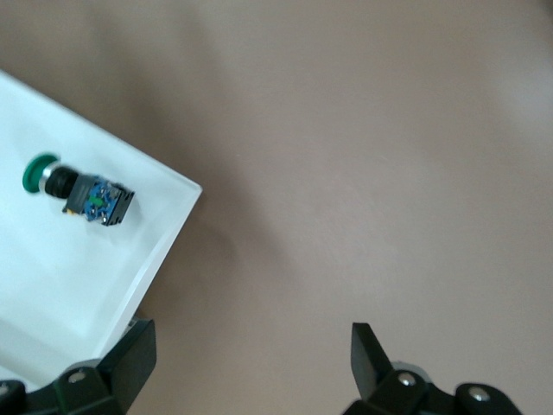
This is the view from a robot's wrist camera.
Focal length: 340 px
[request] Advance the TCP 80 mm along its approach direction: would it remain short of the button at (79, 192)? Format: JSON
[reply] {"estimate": true}
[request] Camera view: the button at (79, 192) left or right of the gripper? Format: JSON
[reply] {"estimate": "left"}
